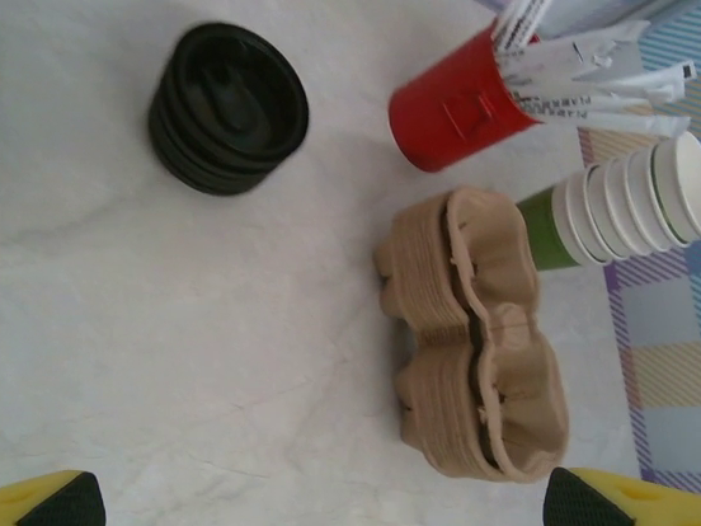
**Question:** Describe the move, relative to the hand, that would put the fingertips at the black lid near <229, 114>.
**Answer:** Left 5.5cm, up 4.4cm and forward 25.5cm.

**Question:** How far do the fingertips need to slide left or right to match up with the red cup near <457, 108>?
**Answer:** Right 11.6cm.

**Question:** Does the TCP fall short of the red cup near <457, 108> after 60cm along its heading? Answer yes or no.
**Answer:** No.

**Question:** Looking through the gripper camera, what's the vertical distance between the gripper's aim line and the red cup near <457, 108>?
**Answer:** Up 3.9cm.

